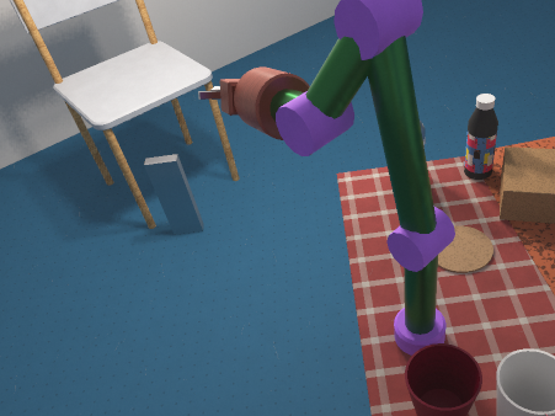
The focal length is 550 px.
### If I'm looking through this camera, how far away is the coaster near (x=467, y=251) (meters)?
0.846 m.

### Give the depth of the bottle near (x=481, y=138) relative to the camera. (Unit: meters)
0.917 m.

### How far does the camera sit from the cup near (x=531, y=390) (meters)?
0.610 m.

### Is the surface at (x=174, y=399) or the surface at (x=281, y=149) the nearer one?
The surface at (x=174, y=399).

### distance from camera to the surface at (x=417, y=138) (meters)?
0.540 m.

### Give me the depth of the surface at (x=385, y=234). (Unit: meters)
0.913 m.

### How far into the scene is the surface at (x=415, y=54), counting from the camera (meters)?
2.798 m.

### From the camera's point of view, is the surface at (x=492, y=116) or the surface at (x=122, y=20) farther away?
The surface at (x=122, y=20).

